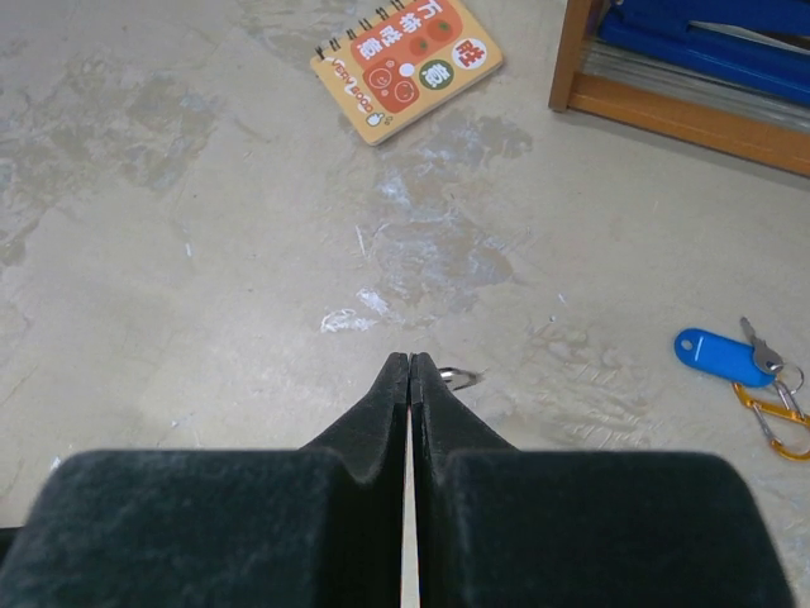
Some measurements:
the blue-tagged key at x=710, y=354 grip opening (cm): 2.0
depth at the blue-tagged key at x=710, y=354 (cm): 25.7
